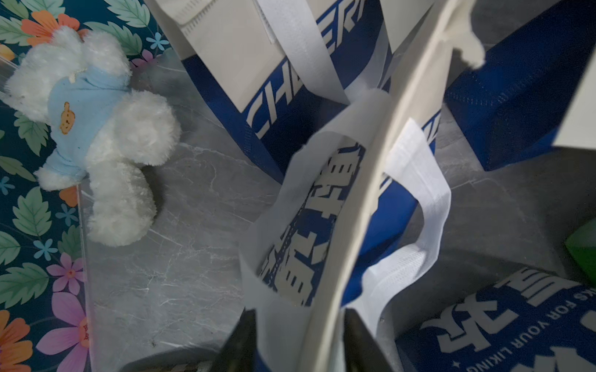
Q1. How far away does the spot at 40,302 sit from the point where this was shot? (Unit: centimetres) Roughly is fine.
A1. 36 centimetres

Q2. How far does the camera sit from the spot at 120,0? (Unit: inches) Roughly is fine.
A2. 15 inches

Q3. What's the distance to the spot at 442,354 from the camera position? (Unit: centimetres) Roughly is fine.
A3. 19 centimetres

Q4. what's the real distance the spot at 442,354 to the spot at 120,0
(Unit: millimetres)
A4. 572 millimetres

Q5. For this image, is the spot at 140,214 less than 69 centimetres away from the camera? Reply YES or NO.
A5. YES

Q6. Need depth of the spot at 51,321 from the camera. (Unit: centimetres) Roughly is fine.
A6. 36 centimetres

